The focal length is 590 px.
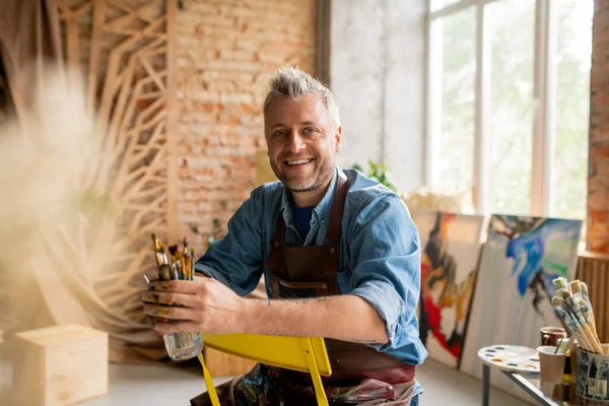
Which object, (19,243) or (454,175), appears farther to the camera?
(454,175)

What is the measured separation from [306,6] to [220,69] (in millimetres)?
1067

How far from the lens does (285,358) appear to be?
1309mm

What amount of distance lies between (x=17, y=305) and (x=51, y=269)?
1.23ft

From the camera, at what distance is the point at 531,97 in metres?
4.36

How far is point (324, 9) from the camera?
5512 millimetres

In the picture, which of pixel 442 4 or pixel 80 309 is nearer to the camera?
pixel 80 309

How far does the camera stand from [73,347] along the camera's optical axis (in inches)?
139

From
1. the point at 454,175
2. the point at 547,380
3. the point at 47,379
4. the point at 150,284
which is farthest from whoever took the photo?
the point at 454,175

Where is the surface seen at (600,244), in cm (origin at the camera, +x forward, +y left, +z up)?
(332, -165, -23)

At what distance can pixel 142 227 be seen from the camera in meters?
4.99

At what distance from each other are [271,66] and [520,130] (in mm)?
2260

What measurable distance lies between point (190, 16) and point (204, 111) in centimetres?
81

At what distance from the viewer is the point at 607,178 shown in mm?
3270

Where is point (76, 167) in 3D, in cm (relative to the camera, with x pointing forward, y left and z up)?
(468, 179, 28)

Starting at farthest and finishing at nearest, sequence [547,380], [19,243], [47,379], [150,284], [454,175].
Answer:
[454,175] > [19,243] > [47,379] > [547,380] > [150,284]

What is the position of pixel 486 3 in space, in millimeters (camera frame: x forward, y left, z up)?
(4855, -1487, 1628)

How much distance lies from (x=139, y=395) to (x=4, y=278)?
1463 mm

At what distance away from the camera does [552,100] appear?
13.8ft

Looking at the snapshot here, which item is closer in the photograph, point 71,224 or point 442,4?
point 71,224

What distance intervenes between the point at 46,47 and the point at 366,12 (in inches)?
109

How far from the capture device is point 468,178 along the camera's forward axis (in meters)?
5.12

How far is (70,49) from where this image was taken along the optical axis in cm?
471
